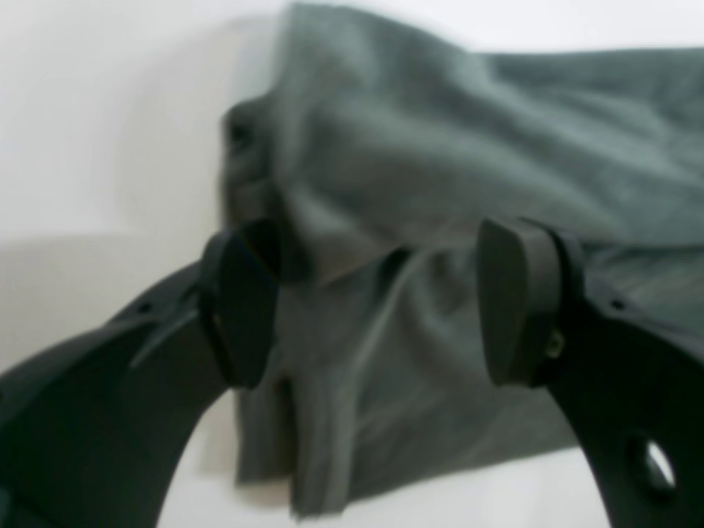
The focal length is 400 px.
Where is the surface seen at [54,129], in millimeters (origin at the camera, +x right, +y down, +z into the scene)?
(-123, -56, 177)

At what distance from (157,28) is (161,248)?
9.3 centimetres

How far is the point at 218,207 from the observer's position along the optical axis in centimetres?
17.5

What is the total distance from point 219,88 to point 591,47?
0.17m

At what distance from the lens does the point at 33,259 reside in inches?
6.93

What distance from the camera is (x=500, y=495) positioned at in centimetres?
17.1

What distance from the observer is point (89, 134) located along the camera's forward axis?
0.18 metres

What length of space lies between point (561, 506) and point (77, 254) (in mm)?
238

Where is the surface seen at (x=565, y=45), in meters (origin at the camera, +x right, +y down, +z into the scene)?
(0.097, -0.099, 0.173)

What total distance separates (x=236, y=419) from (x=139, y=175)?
11.0 cm

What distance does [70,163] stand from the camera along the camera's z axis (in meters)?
0.18

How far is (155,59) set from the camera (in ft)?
0.58

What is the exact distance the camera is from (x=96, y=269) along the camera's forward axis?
17.5 cm

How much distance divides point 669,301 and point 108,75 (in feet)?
0.82

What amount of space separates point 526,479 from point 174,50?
24.1cm

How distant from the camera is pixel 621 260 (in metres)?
0.15

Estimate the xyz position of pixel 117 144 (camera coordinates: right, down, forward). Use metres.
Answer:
(-0.097, -0.050, 0.176)

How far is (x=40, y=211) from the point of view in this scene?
176 mm
